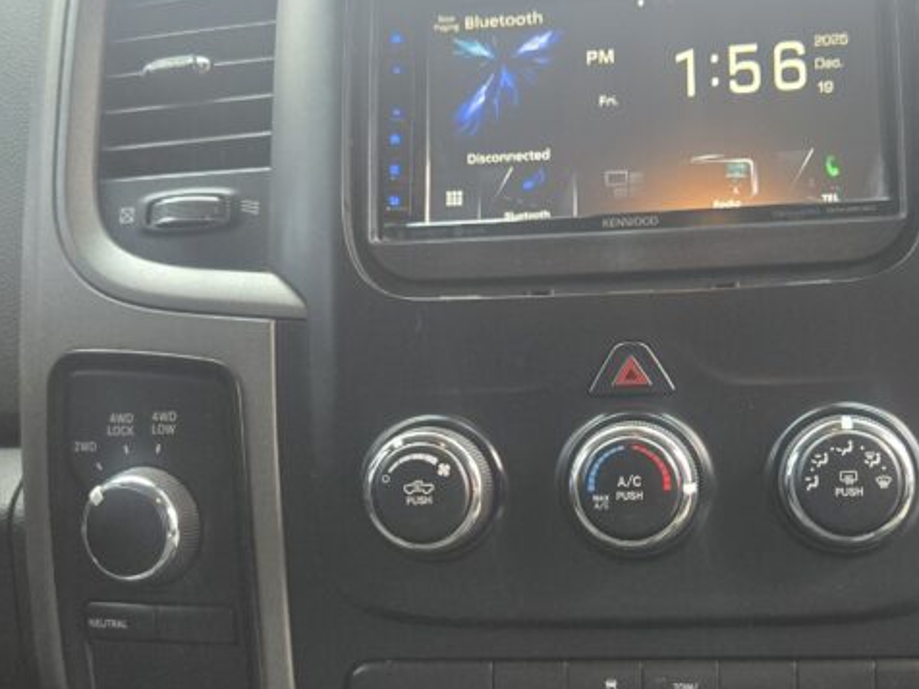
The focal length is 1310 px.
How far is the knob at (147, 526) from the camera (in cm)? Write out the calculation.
Endpoints: (80, 526), (199, 526)
Real size: about 4.1 cm
Size in the image = 199 - 80 = 119 px
Distance = focal length * real size / size in the image = 1310 * 4.1 / 119 = 45.1 cm
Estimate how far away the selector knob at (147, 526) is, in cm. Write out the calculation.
Endpoints: (80, 525), (199, 525)
Real size: about 4.0 cm
Size in the image = 199 - 80 = 119 px
Distance = focal length * real size / size in the image = 1310 * 4.0 / 119 = 44.0 cm
